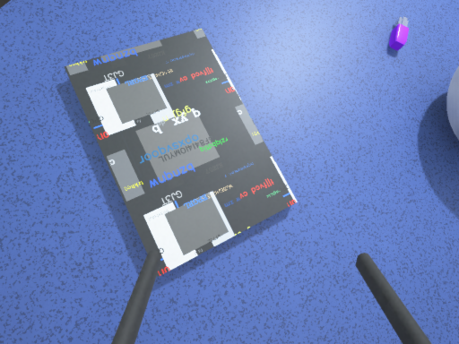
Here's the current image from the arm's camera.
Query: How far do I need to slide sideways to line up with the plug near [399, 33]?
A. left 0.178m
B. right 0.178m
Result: B
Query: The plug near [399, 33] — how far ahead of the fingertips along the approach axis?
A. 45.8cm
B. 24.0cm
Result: B
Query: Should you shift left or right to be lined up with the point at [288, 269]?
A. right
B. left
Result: A
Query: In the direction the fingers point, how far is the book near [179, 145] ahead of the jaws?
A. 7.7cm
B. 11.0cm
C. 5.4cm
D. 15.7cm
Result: B
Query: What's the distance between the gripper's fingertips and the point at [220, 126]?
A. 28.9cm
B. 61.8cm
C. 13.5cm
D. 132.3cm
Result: C
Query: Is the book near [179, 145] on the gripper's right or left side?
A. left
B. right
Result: A
